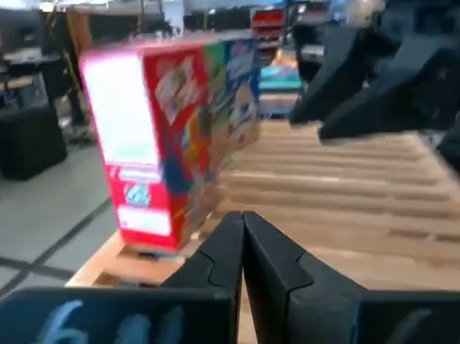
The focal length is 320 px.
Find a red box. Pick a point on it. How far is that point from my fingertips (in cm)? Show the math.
Where the fingertips would meet: pixel (245, 226), depth ≈ 11.0 cm
Red box: pixel (146, 77), depth ≈ 15.9 cm
Forward = object depth - fingertip depth = 15.9 - 11.0 = 4.9 cm
Right of the fingertips ≈ -4.5 cm
Down from the fingertips ≈ -6.7 cm
Distance = √(forward² + right² + down²) = √(4.9² + (-4.5)² + (-6.7)²) = 9.4 cm
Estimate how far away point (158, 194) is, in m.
0.185
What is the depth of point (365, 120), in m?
0.185
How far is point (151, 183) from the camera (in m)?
0.182
